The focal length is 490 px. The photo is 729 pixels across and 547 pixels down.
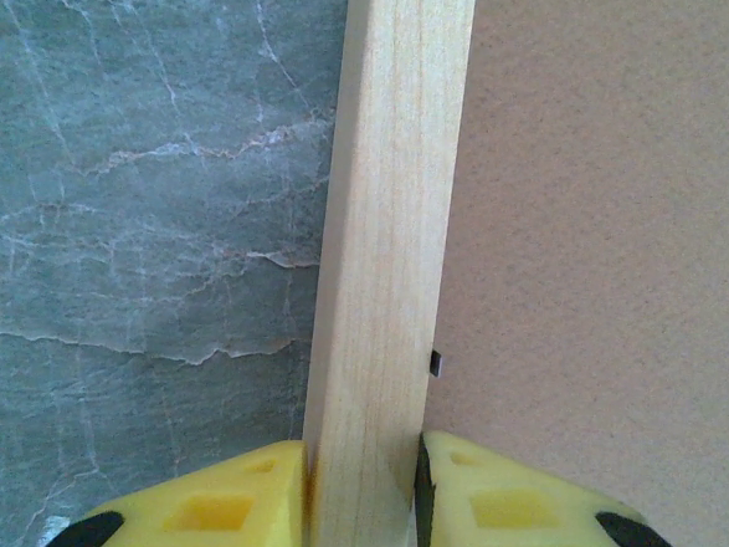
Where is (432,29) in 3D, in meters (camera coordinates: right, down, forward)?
(0.012, -0.044, 0.088)

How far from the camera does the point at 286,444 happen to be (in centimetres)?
8.5

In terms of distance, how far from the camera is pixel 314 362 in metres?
0.096

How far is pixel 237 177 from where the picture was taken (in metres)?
0.101

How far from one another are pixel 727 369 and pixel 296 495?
0.405 feet

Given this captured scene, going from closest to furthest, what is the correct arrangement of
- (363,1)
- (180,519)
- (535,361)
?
(180,519), (363,1), (535,361)

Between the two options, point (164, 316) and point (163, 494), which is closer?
point (163, 494)

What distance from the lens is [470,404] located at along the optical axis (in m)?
0.119

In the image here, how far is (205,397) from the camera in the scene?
0.339 ft

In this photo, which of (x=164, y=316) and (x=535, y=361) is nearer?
(x=164, y=316)

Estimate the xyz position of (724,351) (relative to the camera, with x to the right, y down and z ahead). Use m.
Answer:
(0.097, 0.021, 0.131)

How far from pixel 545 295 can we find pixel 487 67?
0.055 m

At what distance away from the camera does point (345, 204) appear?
87 millimetres

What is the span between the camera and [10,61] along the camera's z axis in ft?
0.295

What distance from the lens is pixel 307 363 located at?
108 mm

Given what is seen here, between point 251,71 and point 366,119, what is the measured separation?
31 mm

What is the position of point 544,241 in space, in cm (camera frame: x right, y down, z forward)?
(4.3, -0.8, 11.9)

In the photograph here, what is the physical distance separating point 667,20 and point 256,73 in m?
0.099

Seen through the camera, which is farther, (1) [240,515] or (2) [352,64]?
(2) [352,64]

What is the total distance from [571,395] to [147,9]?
0.424 feet

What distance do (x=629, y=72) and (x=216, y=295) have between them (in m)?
0.109

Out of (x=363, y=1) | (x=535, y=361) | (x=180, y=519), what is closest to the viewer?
(x=180, y=519)

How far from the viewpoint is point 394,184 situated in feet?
0.290
